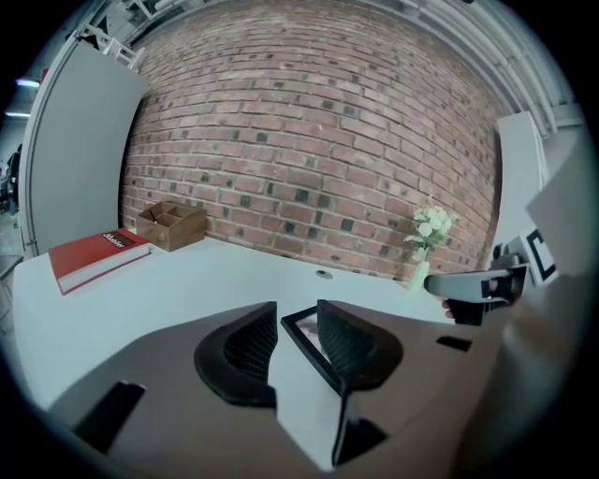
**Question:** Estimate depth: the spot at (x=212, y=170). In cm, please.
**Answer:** The spot at (x=212, y=170) sits about 45.5 cm away.

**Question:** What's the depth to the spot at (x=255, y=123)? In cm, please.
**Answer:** The spot at (x=255, y=123) sits about 41.0 cm away.

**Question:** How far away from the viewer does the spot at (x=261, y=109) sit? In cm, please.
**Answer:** 39.7 cm.

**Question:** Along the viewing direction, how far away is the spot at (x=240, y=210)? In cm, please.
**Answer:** 48.4 cm.

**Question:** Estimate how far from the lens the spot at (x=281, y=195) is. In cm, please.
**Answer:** About 46.8 cm.

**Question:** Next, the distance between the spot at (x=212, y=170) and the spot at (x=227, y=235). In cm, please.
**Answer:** It's about 25.3 cm.

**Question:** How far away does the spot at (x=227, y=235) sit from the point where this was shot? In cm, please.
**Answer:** The depth is 50.5 cm.

